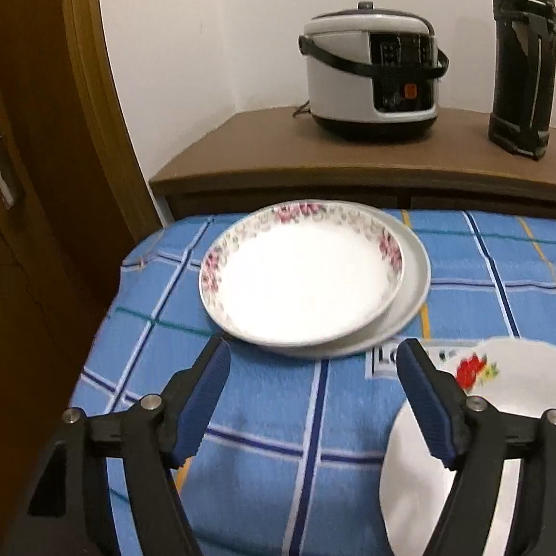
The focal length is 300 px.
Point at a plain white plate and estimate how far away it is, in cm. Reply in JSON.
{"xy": [417, 270], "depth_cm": 26.4}
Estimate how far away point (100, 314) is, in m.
0.512
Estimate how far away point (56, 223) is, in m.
0.381
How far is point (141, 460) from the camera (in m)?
0.050
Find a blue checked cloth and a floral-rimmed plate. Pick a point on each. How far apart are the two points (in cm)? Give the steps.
Blue checked cloth: at (283, 480), depth ~ 14.6 cm
Floral-rimmed plate: at (301, 273), depth ~ 27.4 cm
Difference in the image plane ~ 12.4 cm
Depth difference = 27.4 - 14.6 = 12.8 cm
Distance = sqrt(difference in the image plane**2 + depth difference**2) = sqrt(12.4**2 + 12.8**2) = 17.8 cm
